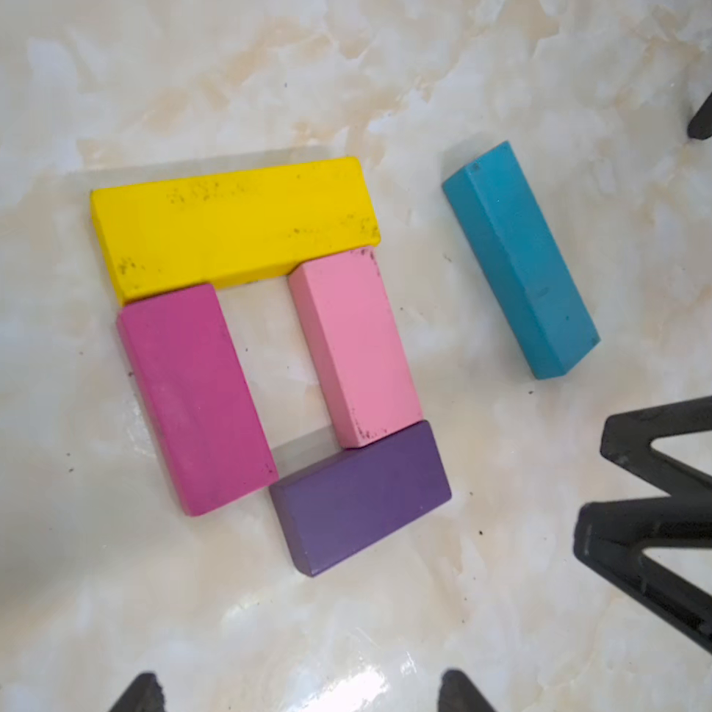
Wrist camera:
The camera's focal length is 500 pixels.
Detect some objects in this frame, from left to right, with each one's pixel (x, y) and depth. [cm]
- pink block: [181, 351]; 14.2 cm
- yellow block: [223, 230]; 14.9 cm
- purple block: [330, 511]; 15.7 cm
- pink block: [349, 327]; 16.5 cm
- blue block: [504, 225]; 19.7 cm

